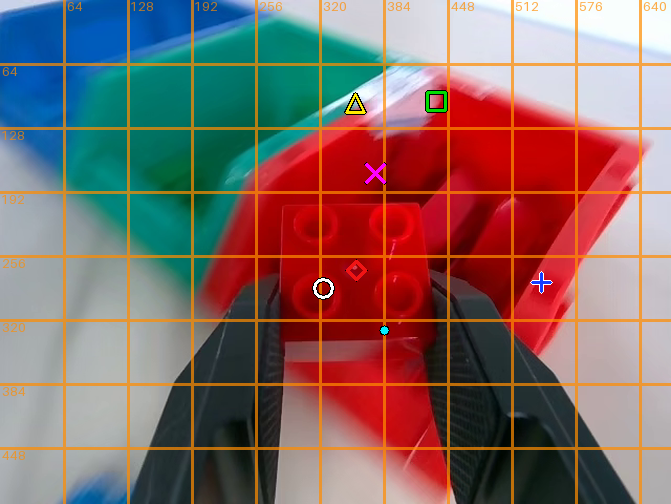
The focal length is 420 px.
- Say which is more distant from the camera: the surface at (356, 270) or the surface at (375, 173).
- The surface at (375, 173)
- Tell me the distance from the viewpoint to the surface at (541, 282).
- 13.3 cm
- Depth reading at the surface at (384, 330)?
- 8.4 cm
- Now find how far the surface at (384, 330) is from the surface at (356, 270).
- 1.4 cm
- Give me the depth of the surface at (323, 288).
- 8.7 cm
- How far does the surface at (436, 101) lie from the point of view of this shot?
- 23.3 cm
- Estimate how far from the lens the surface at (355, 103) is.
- 20.7 cm
